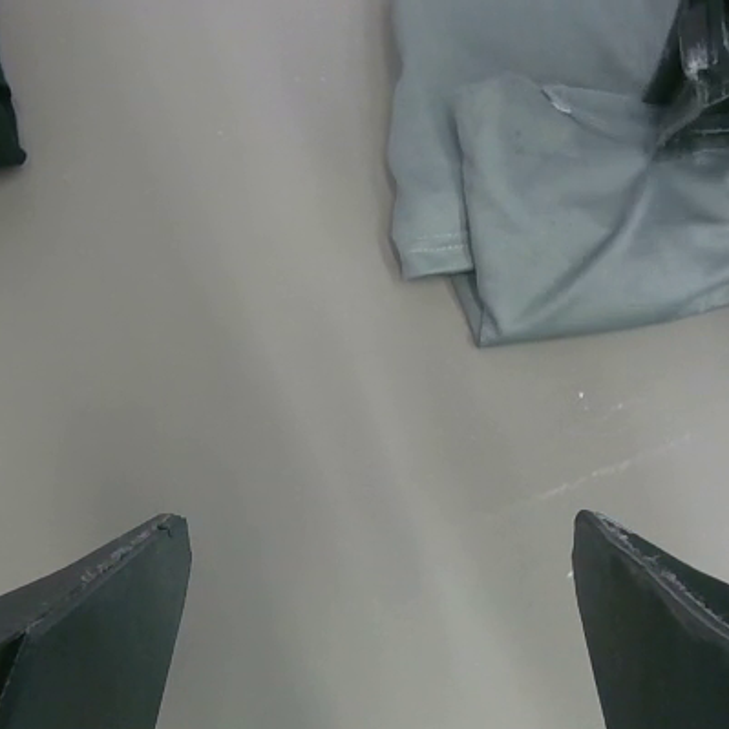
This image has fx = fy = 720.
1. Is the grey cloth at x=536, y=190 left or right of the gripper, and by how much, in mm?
right: 86
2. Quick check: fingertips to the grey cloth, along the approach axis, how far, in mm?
275
